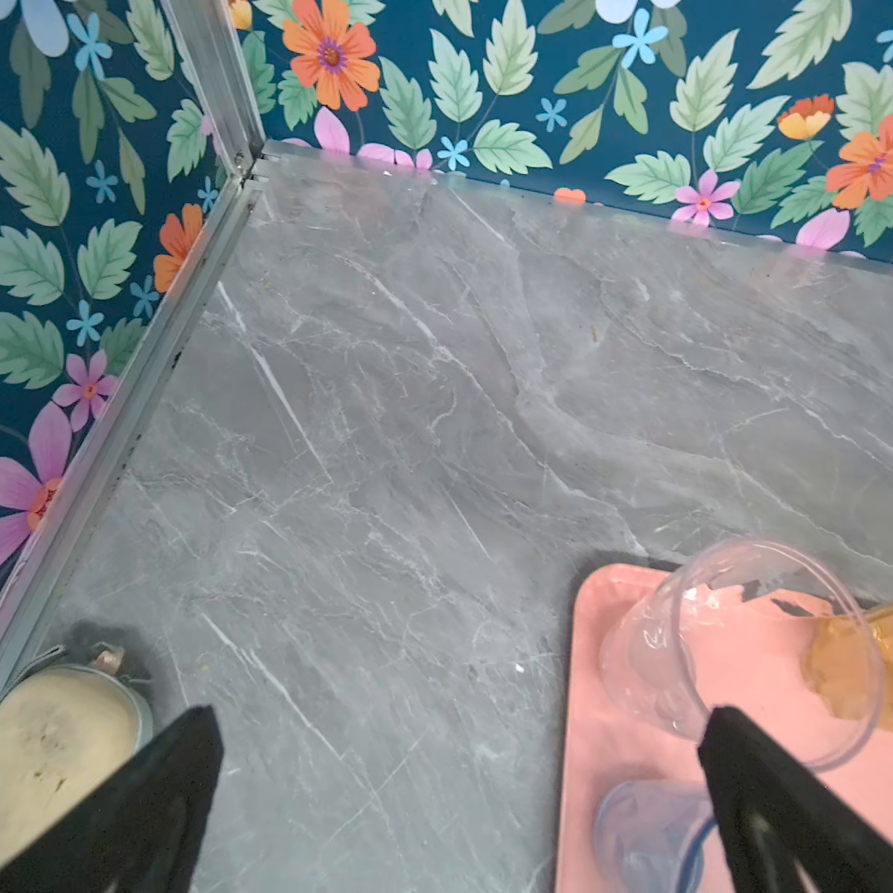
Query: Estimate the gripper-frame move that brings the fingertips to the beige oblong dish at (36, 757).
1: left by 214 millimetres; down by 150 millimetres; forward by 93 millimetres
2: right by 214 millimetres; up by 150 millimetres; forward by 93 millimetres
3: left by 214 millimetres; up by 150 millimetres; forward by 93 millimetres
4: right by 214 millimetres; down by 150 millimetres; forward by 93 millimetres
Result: 1
